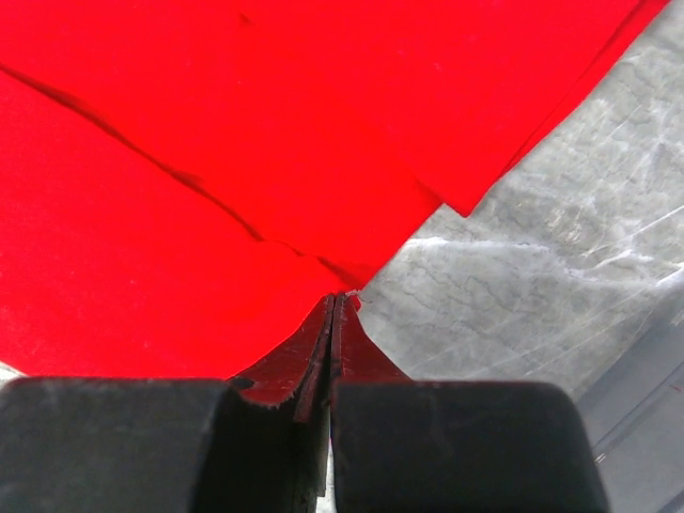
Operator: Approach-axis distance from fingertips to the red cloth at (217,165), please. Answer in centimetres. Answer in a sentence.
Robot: The along-axis distance from the fingertips to the red cloth at (217,165) works out to 4.0 cm.
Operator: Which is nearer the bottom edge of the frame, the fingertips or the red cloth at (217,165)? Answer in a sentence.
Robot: The fingertips are nearer the bottom of the frame than the red cloth at (217,165).
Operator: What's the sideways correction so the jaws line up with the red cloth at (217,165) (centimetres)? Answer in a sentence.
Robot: Measured left/right from the fingertips, the red cloth at (217,165) sits 4.3 cm to the left.
